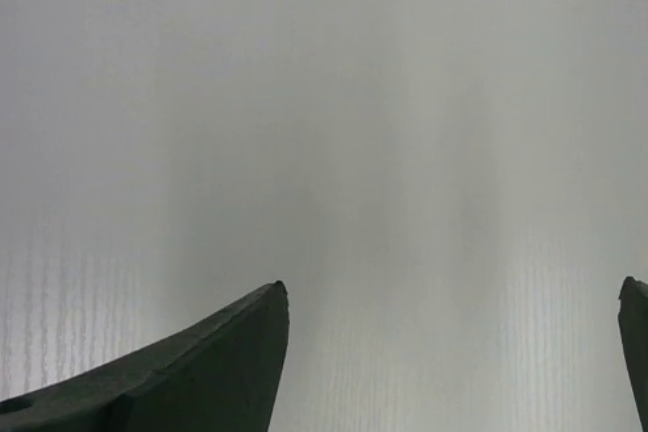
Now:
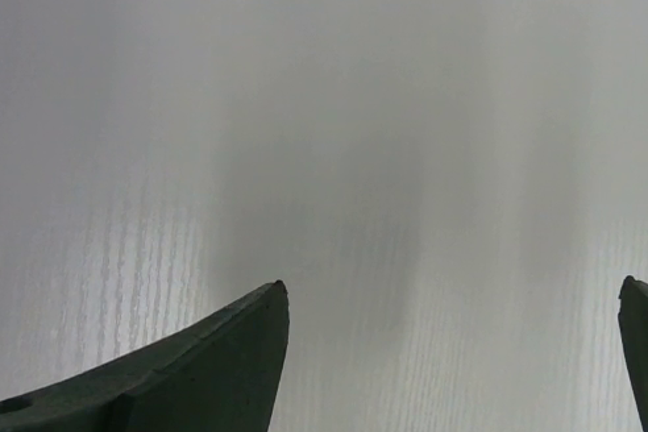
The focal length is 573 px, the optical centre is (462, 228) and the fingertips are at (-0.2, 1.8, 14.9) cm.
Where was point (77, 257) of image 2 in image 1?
out of view
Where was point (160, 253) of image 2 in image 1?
[85, 282]
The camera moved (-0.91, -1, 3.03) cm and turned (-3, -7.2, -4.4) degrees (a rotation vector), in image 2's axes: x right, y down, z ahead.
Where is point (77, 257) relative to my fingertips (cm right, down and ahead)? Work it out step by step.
Match in image 1: out of view, so can't triangulate
Estimated depth ≈ 19.9 cm
Right of the camera ≈ -13.6 cm
Down from the camera ≈ 1.0 cm
Offset = (right, down, depth) - fingertips = (-13.6, 1.0, 19.9) - (-0.2, 1.8, 14.9) = (-13.4, -0.8, 5.0) cm
Between the fingers? no
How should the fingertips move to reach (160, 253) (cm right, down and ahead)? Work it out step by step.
Match in image 1: (85, 282)
Lens distortion: small
Corrected for the turn = (85, 282) rotated by (3, 7.2, 4.4) degrees = (180, 225)
Disparity in y = 225 - 253 = -28 px
Pixels from centre = 225 - 228 = -3 px
Depth = (focal length * move down - pixels from centre * move ahead) / disparity = (573 * (-1) - (-3) * 3.03) / (-28) = (-573 - (-9.09)) / (-28) = -563.91 / (-28) = 20.1 cm
Right of the camera = (x - centre x) * depth / focal length = (160 - 462) * 20.1 / 573 = -10.6 cm
Down from the camera = (y - centre y) * depth / focal length = (253 - 228) * 20.1 / 573 = 0.9 cm
Offset = (right, down, depth) - fingertips = (-10.6, 0.9, 20.1) - (-0.2, 1.8, 14.9) = (-10.4, -0.9, 5.2) cm
Between the fingers? no
